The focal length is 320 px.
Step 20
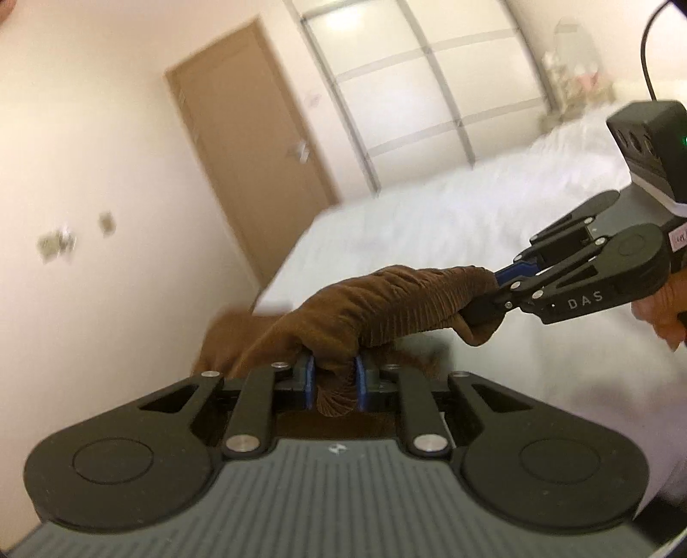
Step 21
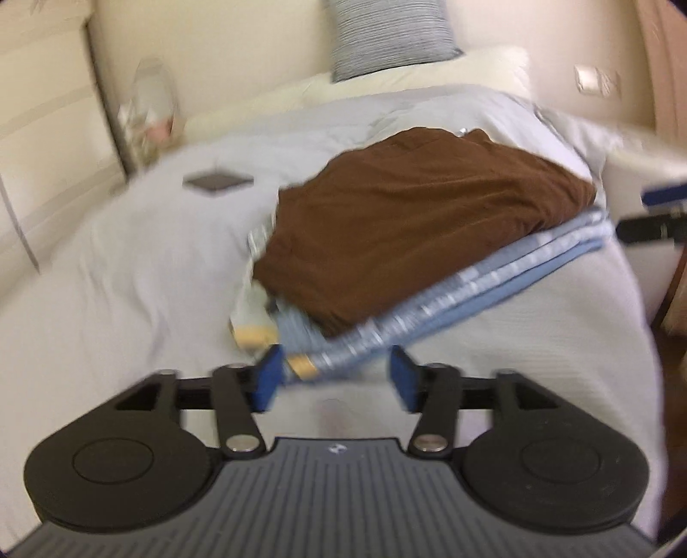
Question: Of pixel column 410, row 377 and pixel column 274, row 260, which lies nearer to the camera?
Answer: pixel column 410, row 377

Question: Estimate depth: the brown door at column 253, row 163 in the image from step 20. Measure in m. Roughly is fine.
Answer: 2.3m

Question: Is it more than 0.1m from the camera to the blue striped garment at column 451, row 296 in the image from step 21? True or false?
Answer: true

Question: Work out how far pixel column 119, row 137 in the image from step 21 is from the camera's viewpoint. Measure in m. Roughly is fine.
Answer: 1.7m

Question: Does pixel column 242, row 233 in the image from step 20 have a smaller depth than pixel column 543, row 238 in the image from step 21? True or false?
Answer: false

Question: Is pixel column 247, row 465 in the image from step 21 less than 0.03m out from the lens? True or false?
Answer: false

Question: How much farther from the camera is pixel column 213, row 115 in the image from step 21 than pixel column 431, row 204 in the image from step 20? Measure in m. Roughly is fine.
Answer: 0.3m

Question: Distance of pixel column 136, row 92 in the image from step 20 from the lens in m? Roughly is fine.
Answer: 1.6m

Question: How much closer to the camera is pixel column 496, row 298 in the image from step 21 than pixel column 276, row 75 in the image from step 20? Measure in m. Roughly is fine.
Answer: 1.8m

